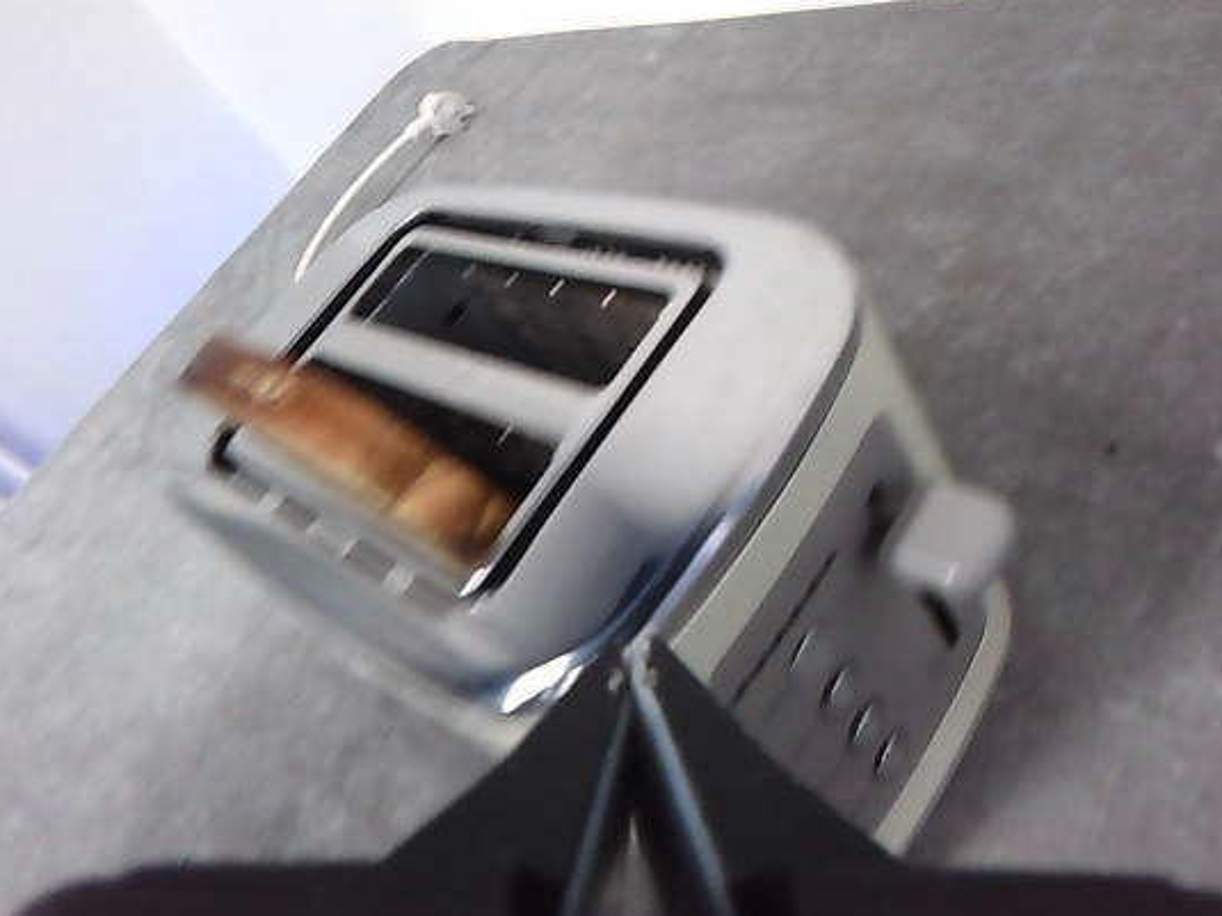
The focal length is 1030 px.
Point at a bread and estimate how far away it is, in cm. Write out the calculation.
Position in the image: (314, 414)
Edge pixels: (325, 478), (375, 401)
Size in pixels = √((375 − 325)² + (478 − 401)²) = 92 px
Physical size ≈ 2.3 cm
Distance = focal length × physical size / size in pixels = 1030 × 2.3 / 92 = 25.8 cm
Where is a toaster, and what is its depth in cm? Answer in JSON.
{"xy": [670, 373], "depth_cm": 25.3}
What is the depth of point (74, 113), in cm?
126.8
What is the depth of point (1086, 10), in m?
0.542
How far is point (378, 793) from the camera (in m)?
0.466
